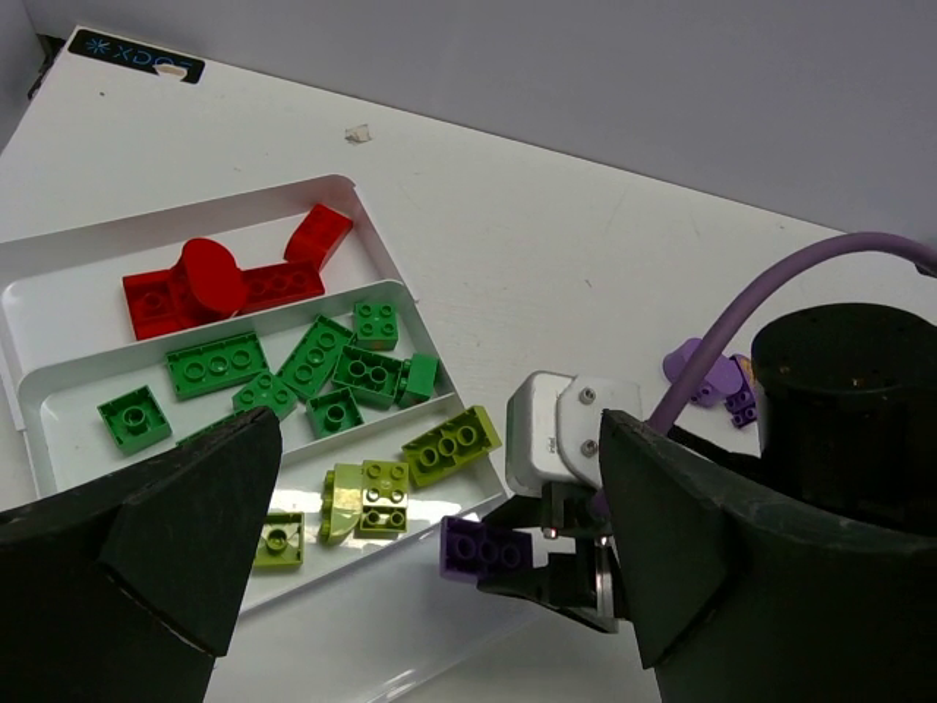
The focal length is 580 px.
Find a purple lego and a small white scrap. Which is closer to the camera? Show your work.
Purple lego: at (476, 549), depth ≈ 33.3 cm
Small white scrap: at (356, 135), depth ≈ 55.8 cm
Comparison: 33.3 < 55.8
Answer: purple lego
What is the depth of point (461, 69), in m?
0.552
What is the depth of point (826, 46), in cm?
51.4
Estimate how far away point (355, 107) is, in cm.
57.5
